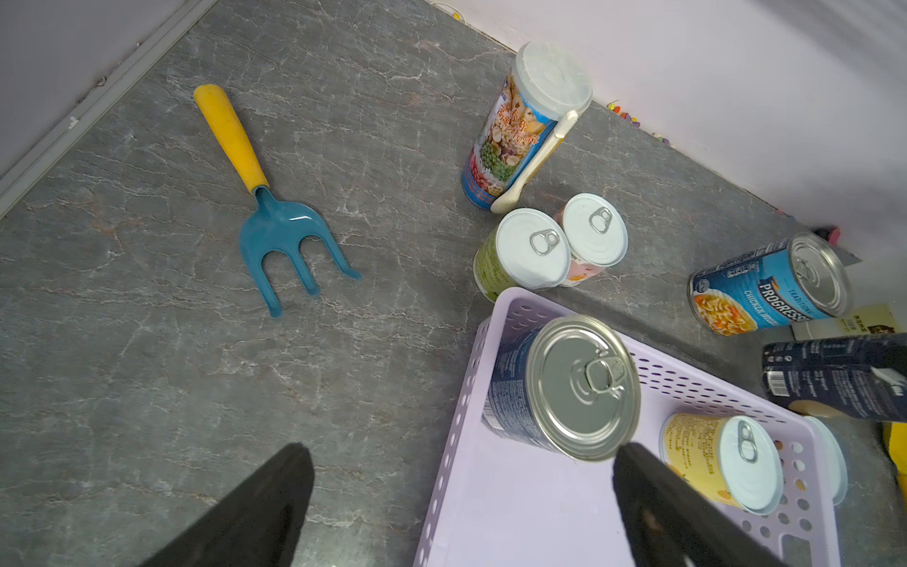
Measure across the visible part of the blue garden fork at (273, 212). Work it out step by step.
True size ≈ 20.3 cm
Edges: (208, 84), (316, 295)
Size in the image = sqrt((316 - 208)^2 + (295 - 84)^2) = 237 px
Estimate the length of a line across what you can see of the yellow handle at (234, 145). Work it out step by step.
True size ≈ 9.9 cm
Edges: (204, 85), (256, 187)
Size in the image = sqrt((256 - 204)^2 + (187 - 85)^2) = 114 px
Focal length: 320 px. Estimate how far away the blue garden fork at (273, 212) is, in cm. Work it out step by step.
Distance = focal length * true size / size in the image = 320 * 20.3 / 237 = 27.4 cm
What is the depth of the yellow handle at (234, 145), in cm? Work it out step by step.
Distance = focal length * true size / size in the image = 320 * 9.9 / 114 = 27.8 cm
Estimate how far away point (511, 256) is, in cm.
27.9
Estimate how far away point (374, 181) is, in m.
0.330
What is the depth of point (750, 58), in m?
0.406
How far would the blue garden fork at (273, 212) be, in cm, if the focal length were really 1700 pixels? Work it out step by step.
Distance = focal length * true size / size in the image = 1700 * 20.3 / 237 = 145.6 cm
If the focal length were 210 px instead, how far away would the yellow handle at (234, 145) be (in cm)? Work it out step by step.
Distance = focal length * true size / size in the image = 210 * 9.9 / 114 = 18.2 cm
